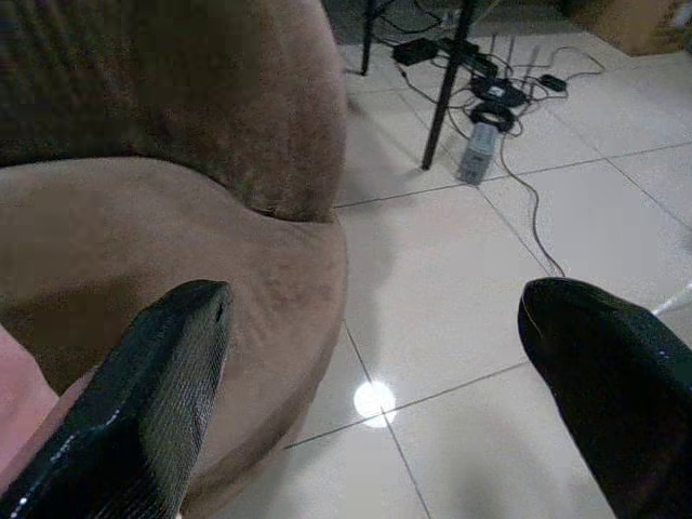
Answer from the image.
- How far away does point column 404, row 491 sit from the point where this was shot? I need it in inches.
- 29.6in from the camera.
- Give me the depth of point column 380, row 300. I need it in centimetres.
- 99.1cm, roughly.
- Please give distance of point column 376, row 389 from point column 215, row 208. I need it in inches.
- roughly 18.7in
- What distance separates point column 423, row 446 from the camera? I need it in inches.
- It's about 31.5in away.
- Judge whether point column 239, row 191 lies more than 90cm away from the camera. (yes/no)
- no
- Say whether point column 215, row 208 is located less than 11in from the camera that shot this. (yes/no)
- no
